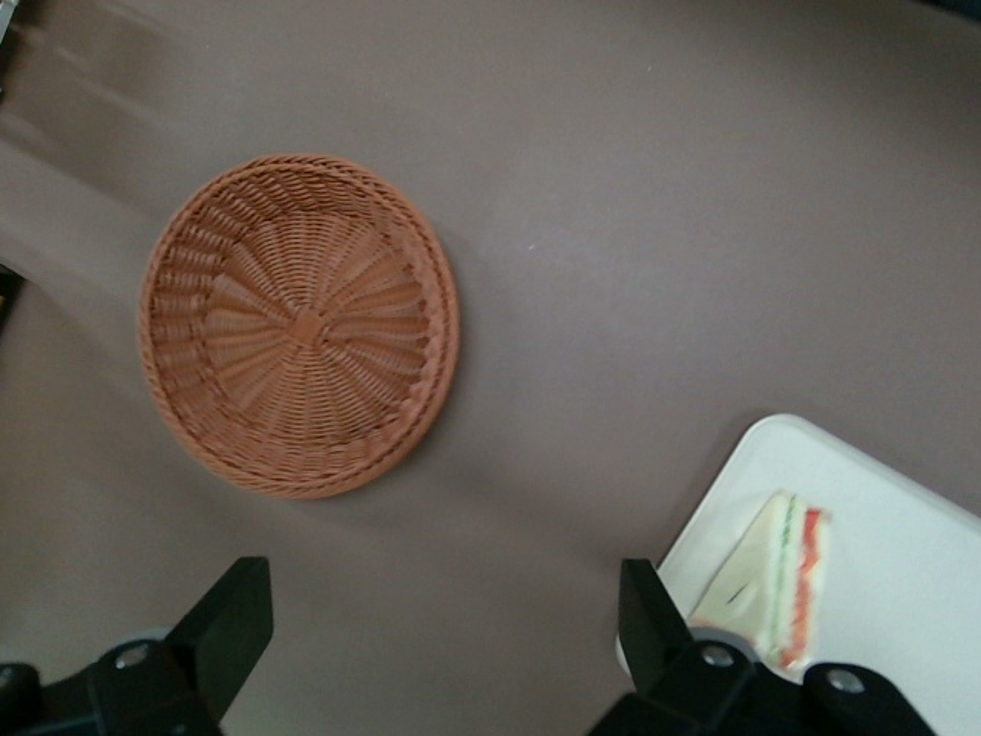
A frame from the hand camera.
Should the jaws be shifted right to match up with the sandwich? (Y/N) Y
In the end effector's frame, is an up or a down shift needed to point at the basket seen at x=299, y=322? up
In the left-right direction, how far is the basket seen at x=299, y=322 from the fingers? left: 16.5 cm
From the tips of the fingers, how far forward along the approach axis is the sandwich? 31.4 cm
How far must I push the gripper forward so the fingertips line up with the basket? 39.6 cm
